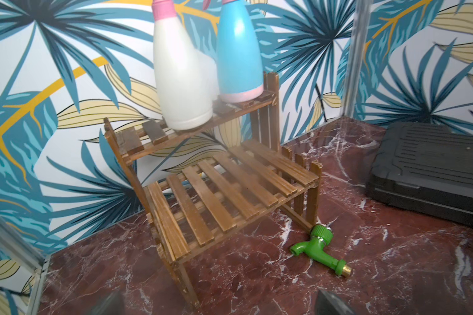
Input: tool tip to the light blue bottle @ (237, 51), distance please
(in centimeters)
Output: I'd put it at 34.7 centimeters.
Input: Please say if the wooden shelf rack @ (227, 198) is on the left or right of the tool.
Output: Confirmed: right.
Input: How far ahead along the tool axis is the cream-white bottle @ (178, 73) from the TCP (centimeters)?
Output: About 25.7 centimeters.
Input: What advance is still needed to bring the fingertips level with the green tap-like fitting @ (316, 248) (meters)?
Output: 0.248 meters ahead.
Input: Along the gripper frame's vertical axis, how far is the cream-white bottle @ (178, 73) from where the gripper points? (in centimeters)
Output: Move the gripper 8.6 centimeters up.
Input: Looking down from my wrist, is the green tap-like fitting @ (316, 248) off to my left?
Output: no
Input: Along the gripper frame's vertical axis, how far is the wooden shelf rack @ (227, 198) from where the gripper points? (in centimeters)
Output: For the arm to point straight at the wooden shelf rack @ (227, 198), its up/down shift in the gripper's frame is 10.8 centimeters down.
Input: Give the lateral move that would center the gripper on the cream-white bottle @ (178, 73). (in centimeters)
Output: 5.5 centimeters to the left, more or less.
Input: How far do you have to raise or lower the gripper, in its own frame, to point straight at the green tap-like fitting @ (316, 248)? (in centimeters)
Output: Go 20.5 centimeters down.
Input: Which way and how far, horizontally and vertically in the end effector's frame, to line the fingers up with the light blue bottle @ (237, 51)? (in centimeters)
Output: Move 3.2 centimeters to the right and 11.6 centimeters up.
